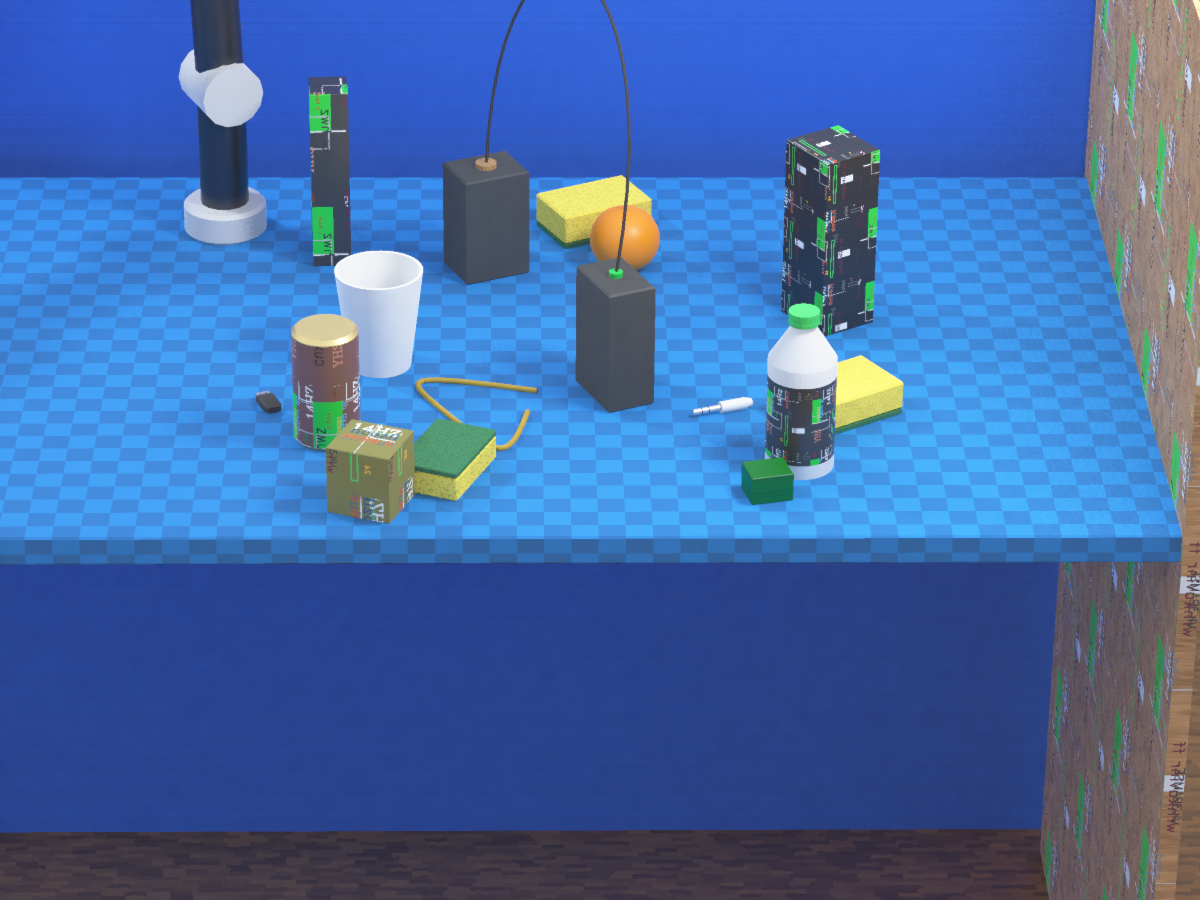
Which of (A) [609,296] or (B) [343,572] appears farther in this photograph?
(B) [343,572]

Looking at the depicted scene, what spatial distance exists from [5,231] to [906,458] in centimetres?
106.5

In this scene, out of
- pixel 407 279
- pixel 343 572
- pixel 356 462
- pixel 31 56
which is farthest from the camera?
pixel 343 572

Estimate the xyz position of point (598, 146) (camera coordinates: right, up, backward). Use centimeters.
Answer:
(-0.2, 34.0, -500.4)

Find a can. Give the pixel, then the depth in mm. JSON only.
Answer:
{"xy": [324, 378], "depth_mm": 4350}

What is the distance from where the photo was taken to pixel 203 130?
4758mm

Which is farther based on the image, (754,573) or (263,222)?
(754,573)

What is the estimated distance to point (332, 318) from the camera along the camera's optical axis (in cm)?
437.8

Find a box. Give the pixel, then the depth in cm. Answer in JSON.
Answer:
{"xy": [370, 471], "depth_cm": 424.6}

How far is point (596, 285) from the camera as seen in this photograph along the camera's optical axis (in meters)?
4.429

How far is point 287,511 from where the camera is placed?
4.287 metres

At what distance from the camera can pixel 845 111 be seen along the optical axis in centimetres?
498.9

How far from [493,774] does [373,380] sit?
992mm

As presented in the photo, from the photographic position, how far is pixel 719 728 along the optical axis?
5.373 meters

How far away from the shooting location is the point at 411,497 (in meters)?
4.311

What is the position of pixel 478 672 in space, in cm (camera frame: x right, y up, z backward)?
(-14.5, -26.5, -532.9)

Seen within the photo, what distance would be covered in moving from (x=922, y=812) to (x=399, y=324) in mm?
1245

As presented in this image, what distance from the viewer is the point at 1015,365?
4.567 metres

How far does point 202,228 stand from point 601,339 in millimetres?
564
